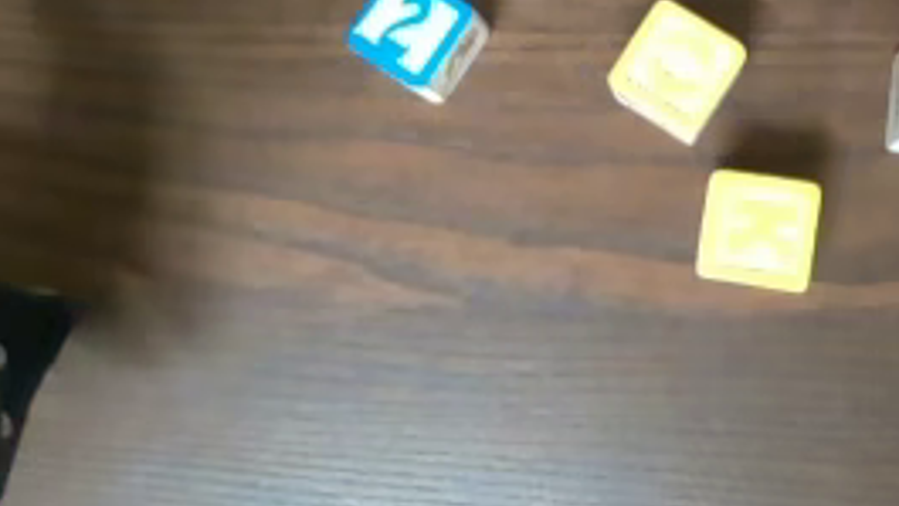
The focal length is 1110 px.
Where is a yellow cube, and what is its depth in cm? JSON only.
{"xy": [754, 239], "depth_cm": 30.7}
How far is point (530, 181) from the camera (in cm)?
35.0
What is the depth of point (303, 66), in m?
0.37
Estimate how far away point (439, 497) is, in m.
0.35
